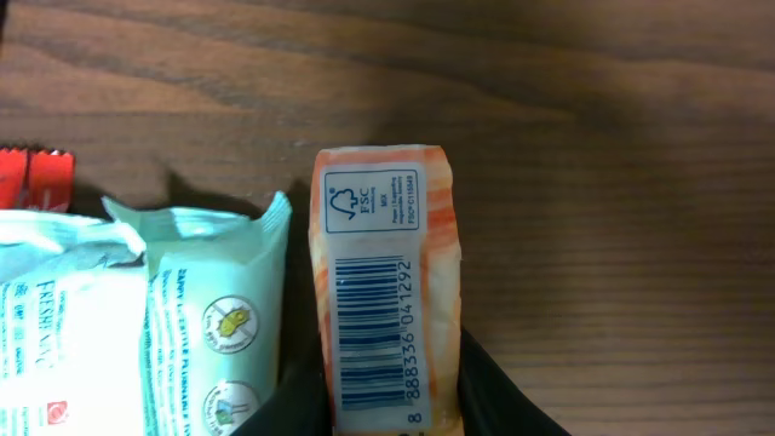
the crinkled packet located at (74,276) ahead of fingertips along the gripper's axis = 0.5 centimeters
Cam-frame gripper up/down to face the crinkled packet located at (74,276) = up
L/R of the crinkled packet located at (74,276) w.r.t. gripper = left
